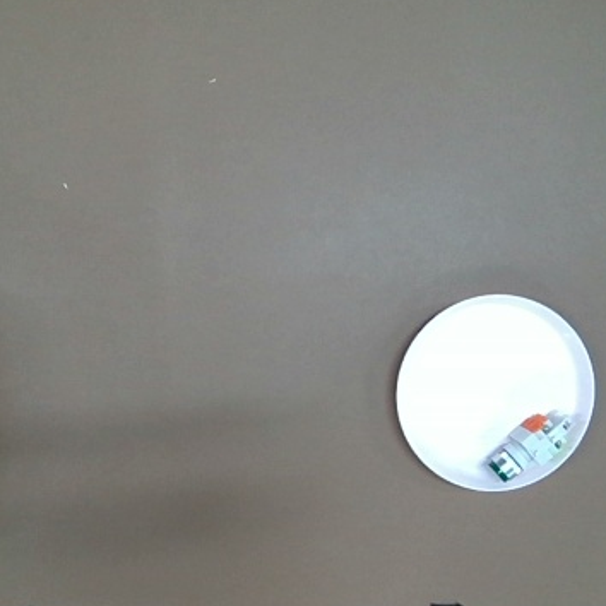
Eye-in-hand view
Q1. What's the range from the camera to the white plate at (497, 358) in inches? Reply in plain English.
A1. From the lens, the white plate at (497, 358) is about 24.7 inches away.

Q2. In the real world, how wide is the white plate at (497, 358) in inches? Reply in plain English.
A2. The estimated width of the white plate at (497, 358) is 7.4 inches.

